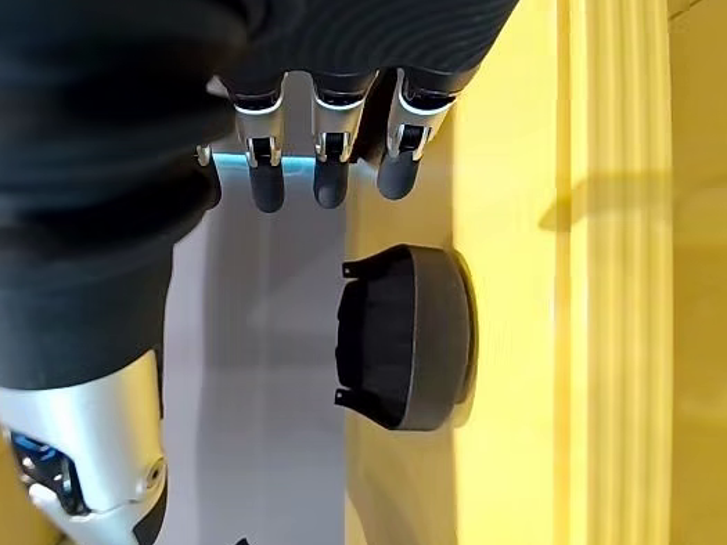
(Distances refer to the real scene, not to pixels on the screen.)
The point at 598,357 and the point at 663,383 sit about 1.1 inches from each other.
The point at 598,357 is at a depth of 7.3 inches.
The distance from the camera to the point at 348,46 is 3.2 inches.
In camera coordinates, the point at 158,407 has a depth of 3.0 inches.
